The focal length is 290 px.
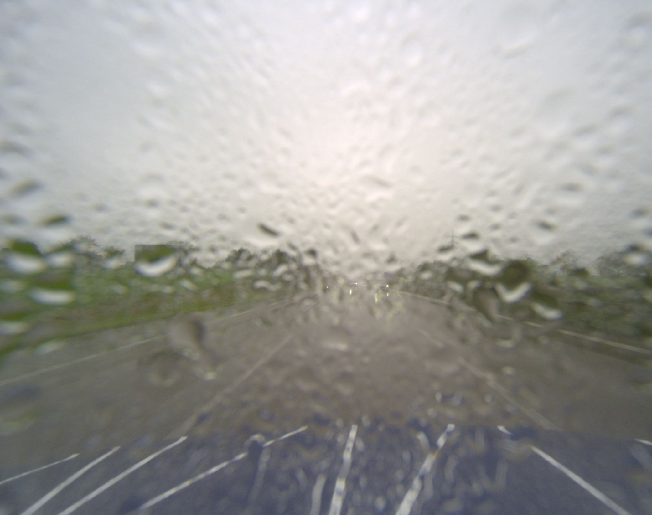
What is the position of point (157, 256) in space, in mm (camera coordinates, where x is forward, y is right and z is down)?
(19130, -10358, 55)

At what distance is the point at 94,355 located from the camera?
744 centimetres

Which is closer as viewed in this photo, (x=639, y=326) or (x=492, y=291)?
(x=639, y=326)

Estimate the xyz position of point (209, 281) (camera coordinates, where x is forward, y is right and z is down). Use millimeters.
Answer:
(37358, -14279, 3166)

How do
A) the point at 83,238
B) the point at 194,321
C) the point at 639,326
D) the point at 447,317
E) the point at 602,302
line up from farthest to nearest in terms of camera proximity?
the point at 83,238
the point at 194,321
the point at 447,317
the point at 602,302
the point at 639,326

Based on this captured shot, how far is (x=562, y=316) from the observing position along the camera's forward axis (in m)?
8.15

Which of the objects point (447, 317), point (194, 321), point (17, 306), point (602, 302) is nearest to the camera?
point (602, 302)

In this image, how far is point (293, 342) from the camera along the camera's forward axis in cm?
774

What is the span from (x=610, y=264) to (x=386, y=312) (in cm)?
8483

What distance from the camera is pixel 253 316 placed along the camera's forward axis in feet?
45.9

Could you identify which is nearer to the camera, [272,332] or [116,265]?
[272,332]

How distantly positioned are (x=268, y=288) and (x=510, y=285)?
3663 centimetres

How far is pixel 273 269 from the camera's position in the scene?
175 ft

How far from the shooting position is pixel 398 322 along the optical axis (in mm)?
10185

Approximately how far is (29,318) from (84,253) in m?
56.4

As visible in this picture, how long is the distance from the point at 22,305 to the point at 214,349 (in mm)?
16361

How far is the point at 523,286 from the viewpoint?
12079 mm

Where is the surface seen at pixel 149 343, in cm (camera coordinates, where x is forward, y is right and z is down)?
(865, -504, 253)

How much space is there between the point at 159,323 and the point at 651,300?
17.1 meters

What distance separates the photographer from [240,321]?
488 inches

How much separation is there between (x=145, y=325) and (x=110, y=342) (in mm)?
3717

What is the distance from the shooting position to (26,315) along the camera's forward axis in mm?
13983

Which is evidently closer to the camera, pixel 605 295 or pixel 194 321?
pixel 605 295
